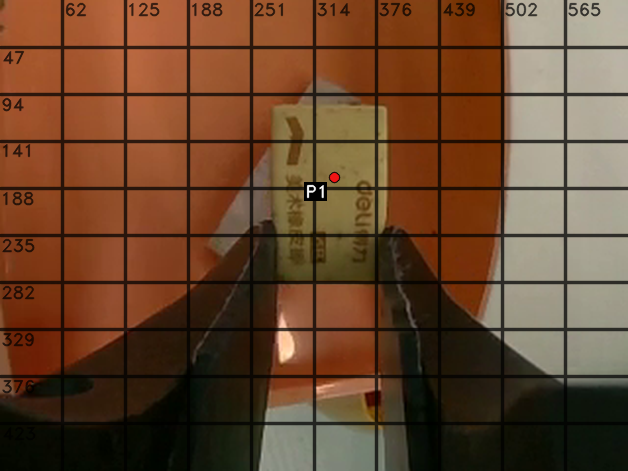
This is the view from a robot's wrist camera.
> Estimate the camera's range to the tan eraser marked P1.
~5.6 inches.
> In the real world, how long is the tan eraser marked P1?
~1.3 inches.
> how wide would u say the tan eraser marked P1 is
~0.8 inches.
